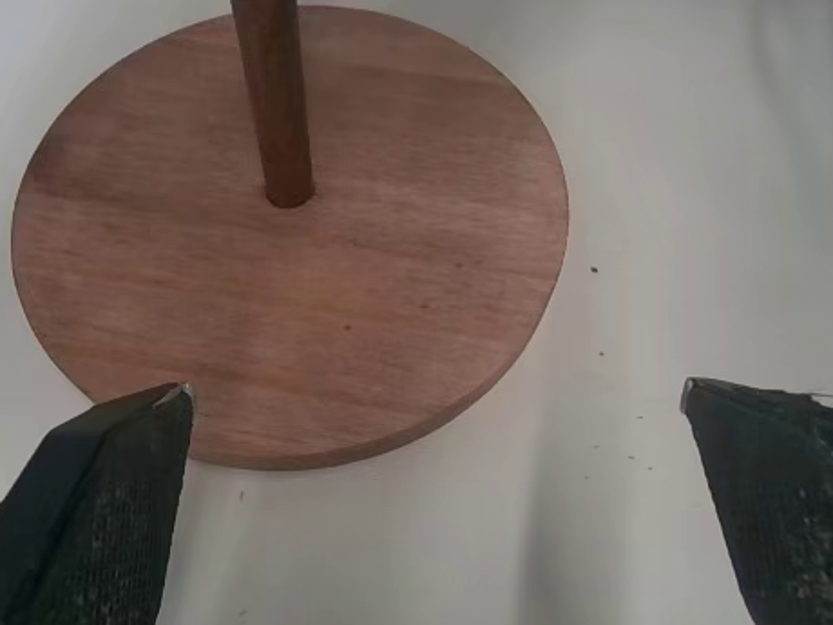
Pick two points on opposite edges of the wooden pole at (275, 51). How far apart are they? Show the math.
Physical size ≈ 1.2 cm
Edges: (241, 57), (302, 47)
Size in pixels = √((302 - 241)² + (57 - 47)²) = 62 px
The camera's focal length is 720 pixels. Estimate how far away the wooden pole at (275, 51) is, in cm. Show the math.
Distance = focal length · physical size / size in pixels = 720 · 1.2 / 62 = 13.9 cm
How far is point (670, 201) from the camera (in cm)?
19.3
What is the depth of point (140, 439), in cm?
8.4
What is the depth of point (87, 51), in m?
0.220
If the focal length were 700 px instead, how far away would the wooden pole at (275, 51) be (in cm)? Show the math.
Distance = focal length · physical size / size in pixels = 700 · 1.2 / 62 = 13.5 cm
